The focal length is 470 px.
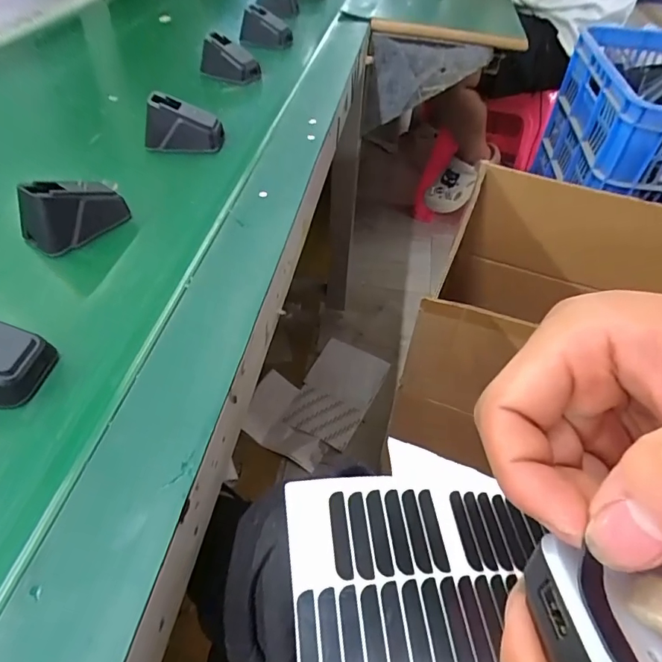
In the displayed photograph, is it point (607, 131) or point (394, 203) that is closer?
point (607, 131)

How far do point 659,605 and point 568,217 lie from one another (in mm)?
751

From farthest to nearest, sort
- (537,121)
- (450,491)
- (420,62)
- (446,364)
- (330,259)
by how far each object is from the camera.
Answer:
(537,121)
(330,259)
(420,62)
(446,364)
(450,491)

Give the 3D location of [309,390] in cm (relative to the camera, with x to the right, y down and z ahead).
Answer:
(-5.3, 14.4, 113.7)

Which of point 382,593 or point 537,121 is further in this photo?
point 537,121

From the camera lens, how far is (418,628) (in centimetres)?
19.4

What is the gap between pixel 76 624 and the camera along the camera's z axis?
0.182m

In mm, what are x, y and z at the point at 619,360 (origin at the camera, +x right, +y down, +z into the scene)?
(83, 9, 135)

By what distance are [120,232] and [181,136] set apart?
0.127m

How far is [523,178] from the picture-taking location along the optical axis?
2.401ft

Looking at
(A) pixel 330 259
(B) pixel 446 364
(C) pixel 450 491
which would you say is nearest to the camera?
(C) pixel 450 491

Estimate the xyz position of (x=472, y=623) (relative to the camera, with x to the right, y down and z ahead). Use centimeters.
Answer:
(6.1, 12.5, 20.1)

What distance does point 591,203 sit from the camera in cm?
72.5

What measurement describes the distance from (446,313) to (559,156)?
558 millimetres

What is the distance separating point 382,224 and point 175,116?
1.265 m

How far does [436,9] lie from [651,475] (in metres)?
1.289

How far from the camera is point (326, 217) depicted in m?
1.062

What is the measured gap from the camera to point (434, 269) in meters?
1.472

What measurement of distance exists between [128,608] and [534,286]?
0.824m

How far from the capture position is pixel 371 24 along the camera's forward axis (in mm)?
760

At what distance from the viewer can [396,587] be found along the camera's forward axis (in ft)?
0.663

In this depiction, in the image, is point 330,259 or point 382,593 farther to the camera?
point 330,259

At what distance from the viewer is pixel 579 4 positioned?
1.114m
